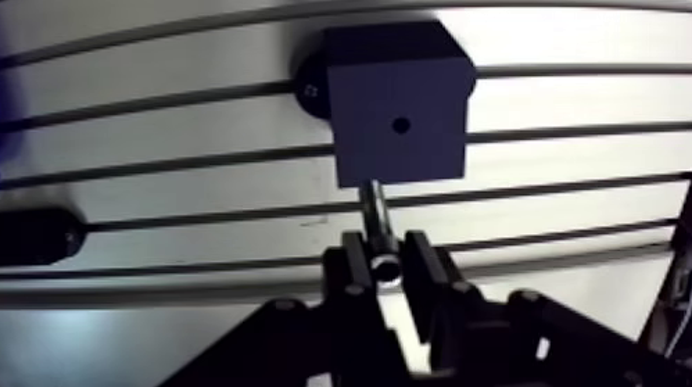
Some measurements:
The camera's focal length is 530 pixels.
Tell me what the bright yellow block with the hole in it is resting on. The block with the hole is dark bluish-purple, not bright yellow, and it rests on a pale grooved surface.
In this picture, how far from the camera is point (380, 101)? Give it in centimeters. 27.7 centimeters.
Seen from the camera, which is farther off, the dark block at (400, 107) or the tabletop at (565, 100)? The tabletop.
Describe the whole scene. A black robotic gripper reaches in from the bottom of the view, with a shiny metal cylinder between its fingers. Ahead of it, a dark bluish block with a round hole in its face rests on a pale surface crossed by dark grooves. A dark, rounded object sits at the left edge.
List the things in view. A black gripper, a shiny metal cylinder, a dark block with a hole, a dark rounded object at the left, and a pale grooved surface.
